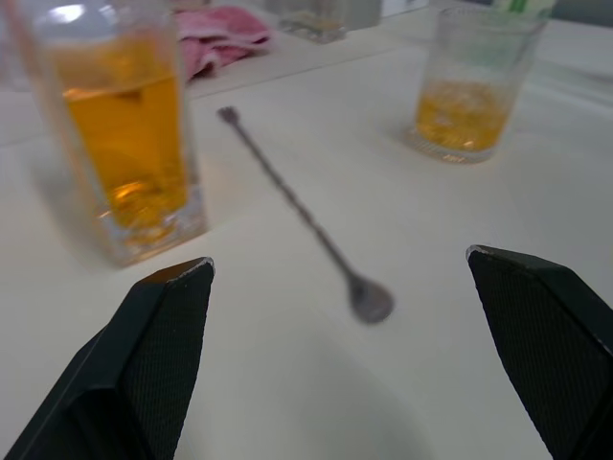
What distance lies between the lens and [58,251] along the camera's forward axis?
0.196 metres

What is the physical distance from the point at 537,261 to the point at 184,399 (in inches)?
3.18

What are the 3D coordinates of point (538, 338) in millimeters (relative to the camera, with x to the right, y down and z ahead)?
(46, 21, 72)

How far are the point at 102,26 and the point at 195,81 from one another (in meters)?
0.263

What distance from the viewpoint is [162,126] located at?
0.168m

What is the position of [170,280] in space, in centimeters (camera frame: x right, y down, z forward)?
(-2.7, 1.1, 7.8)

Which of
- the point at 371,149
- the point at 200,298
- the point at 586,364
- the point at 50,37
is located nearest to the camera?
the point at 586,364

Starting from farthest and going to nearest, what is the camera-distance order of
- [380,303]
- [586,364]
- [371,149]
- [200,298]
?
[371,149] → [380,303] → [200,298] → [586,364]

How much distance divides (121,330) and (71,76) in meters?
0.120

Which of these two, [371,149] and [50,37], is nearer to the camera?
[50,37]

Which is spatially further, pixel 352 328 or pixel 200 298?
pixel 352 328

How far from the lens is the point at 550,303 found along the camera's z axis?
6.9cm

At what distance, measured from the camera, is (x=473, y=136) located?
0.278m

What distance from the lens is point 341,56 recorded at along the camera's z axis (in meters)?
0.481

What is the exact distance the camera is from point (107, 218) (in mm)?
178

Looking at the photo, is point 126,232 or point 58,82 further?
point 126,232

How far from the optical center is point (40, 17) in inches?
5.31

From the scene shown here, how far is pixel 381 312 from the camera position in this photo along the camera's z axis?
0.559ft

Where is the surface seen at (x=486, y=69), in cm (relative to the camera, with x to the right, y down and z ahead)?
(12.2, -10.6, 24.9)

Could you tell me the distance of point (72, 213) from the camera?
8.67 inches

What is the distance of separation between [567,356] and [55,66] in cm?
17.5

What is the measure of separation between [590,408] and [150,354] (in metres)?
0.073

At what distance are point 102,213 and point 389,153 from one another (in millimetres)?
202
